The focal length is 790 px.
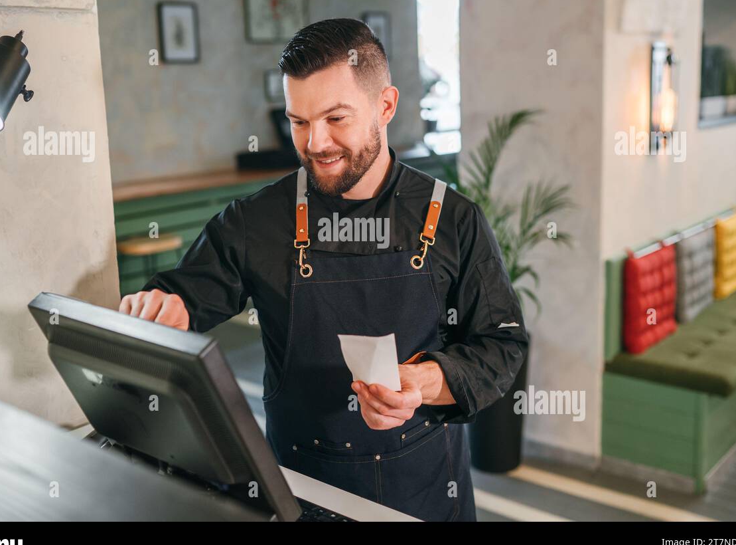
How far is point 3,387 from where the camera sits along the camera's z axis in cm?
167

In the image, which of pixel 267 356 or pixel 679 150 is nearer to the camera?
pixel 267 356

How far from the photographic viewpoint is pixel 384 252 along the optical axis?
5.83ft

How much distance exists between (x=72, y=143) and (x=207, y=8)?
520 cm

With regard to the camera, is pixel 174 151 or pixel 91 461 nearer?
pixel 91 461

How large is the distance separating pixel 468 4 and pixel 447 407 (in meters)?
2.79

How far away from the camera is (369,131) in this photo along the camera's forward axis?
1695mm

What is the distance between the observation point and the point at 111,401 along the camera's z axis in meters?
1.16

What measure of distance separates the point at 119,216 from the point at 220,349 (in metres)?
4.76

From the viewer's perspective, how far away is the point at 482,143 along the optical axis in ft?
13.1

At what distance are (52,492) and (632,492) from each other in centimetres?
315

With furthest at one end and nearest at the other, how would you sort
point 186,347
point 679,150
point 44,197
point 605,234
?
point 679,150, point 605,234, point 44,197, point 186,347

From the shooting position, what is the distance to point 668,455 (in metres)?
3.65

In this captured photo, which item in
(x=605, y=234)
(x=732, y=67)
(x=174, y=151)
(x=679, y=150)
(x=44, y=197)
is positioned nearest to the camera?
(x=44, y=197)

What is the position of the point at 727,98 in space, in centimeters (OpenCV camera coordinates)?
(231, -112, 514)

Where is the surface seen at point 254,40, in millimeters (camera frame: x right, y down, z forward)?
(-992, -2027, 6893)

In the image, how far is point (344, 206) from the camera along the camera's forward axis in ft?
5.88

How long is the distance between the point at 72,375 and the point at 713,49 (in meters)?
5.03

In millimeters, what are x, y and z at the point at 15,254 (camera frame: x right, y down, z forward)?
(-733, -38, 1638)

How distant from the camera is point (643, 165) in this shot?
3968mm

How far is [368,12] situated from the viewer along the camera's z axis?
7.92 meters

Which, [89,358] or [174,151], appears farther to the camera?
[174,151]

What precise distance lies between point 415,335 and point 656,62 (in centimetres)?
277
